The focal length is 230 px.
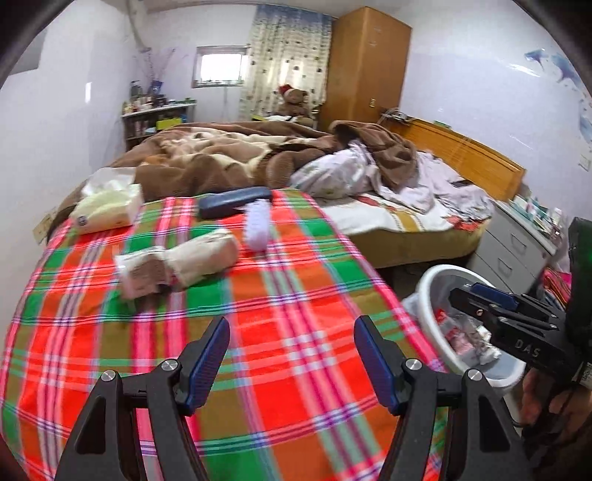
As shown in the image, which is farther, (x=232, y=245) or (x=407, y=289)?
(x=407, y=289)

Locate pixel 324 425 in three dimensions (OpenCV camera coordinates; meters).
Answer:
(0.026, 0.136, 0.149)

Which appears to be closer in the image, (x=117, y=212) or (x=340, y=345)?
(x=340, y=345)

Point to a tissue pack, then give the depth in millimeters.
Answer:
(107, 211), 286 millimeters

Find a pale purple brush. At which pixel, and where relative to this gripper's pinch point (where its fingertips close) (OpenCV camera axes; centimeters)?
(257, 226), offset (-4.9, -8.0, 18.0)

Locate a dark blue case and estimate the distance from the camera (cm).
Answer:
[233,202], 37.0 cm

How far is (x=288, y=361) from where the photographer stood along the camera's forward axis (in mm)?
194

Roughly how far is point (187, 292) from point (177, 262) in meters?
0.04

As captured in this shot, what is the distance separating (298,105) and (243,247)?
8.053ft

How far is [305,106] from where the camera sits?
212.0 centimetres

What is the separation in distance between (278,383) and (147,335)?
138mm

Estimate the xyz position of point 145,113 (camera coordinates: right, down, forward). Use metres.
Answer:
(-1.440, -1.414, 1.516)

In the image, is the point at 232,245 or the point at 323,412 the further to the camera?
the point at 232,245

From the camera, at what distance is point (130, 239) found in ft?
0.96

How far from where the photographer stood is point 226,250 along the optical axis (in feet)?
0.86

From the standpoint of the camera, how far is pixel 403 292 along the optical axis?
98.3 centimetres

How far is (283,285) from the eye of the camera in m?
0.27

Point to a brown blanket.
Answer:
(241, 155)

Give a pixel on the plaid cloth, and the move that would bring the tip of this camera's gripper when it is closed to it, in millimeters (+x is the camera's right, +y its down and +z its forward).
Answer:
[259, 333], offset (-33, 38, 83)

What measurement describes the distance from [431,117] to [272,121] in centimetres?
133.6

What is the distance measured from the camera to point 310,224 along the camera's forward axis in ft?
1.26

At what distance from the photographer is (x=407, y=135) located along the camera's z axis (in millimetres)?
1600
